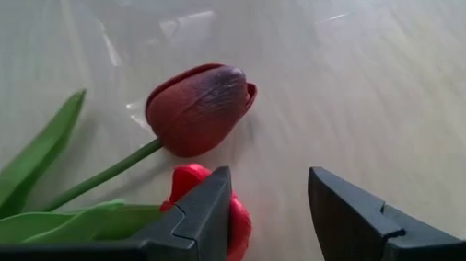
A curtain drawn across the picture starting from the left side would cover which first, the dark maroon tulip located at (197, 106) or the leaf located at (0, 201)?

the leaf

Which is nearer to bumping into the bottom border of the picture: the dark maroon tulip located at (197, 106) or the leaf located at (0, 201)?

the leaf

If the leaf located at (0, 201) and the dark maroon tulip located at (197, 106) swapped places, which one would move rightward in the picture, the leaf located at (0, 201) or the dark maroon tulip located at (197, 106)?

the leaf

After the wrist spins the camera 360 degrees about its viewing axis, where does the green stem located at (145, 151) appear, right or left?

left

